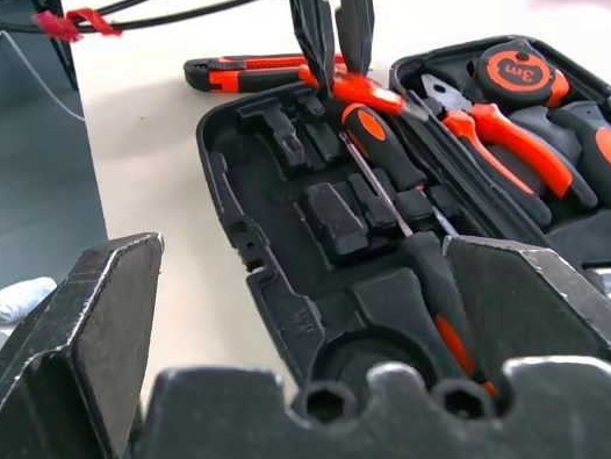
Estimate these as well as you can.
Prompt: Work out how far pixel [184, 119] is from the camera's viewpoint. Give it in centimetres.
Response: 34.3cm

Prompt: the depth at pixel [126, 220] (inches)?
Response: 11.1in

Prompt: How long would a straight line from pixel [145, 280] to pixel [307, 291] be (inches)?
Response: 6.3in

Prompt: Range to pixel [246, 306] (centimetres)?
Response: 24.8cm

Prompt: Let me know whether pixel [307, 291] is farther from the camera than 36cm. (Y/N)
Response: N

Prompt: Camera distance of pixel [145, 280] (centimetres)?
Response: 8.9cm

